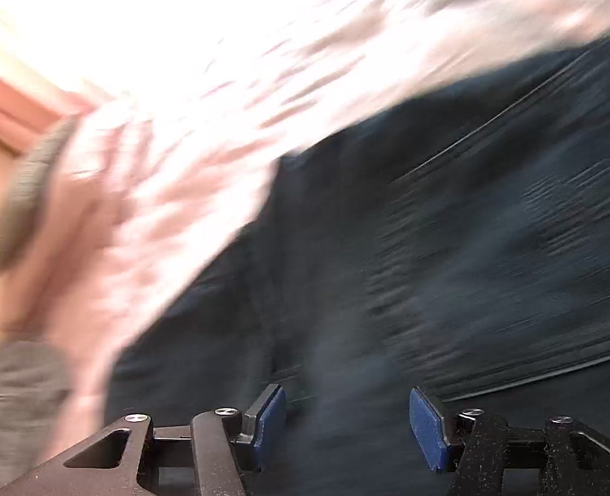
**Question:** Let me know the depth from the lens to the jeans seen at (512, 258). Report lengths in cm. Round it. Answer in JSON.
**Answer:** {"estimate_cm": 17}

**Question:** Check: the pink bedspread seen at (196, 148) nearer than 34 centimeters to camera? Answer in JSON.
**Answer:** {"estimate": false}

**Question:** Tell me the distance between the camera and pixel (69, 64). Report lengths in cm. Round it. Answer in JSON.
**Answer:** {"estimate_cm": 152}

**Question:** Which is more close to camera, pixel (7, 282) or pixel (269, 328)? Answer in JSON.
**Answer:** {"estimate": "pixel (269, 328)"}

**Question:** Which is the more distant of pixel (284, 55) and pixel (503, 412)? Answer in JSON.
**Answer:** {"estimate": "pixel (284, 55)"}

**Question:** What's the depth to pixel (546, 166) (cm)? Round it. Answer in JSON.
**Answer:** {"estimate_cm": 17}

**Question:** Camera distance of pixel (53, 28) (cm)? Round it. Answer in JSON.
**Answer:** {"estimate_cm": 138}

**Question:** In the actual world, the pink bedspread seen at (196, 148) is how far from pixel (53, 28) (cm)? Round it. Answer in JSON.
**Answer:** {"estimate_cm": 150}

